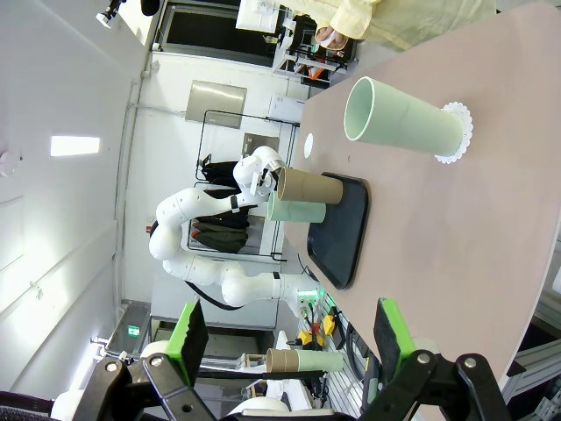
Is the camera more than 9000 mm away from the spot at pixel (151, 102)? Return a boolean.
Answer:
false
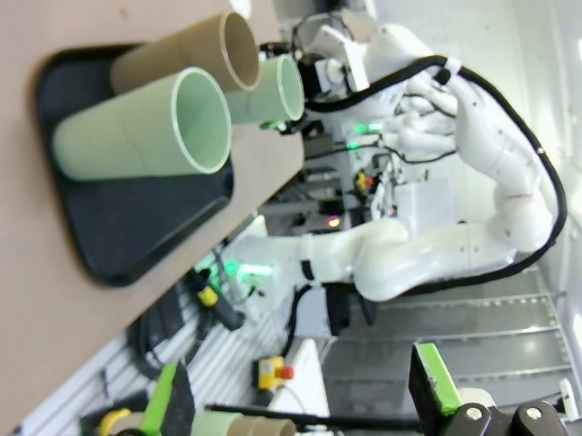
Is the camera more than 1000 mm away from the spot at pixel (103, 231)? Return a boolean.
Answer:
false
